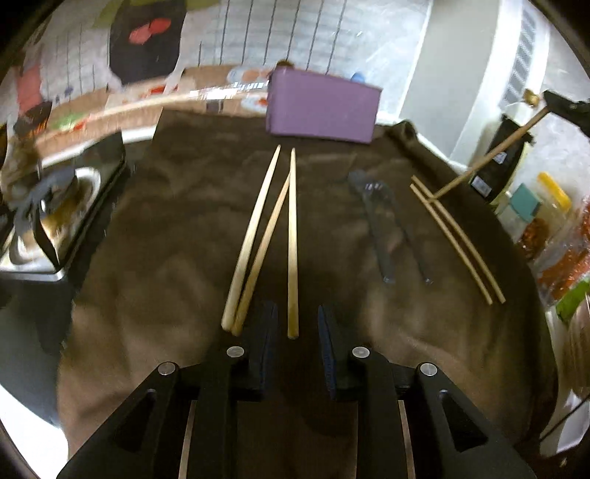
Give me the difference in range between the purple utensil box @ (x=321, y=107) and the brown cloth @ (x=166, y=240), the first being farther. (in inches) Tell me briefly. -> 5.1 inches more distance.
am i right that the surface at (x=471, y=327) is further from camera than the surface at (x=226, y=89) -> No.
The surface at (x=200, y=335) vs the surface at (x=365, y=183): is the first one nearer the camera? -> Yes.
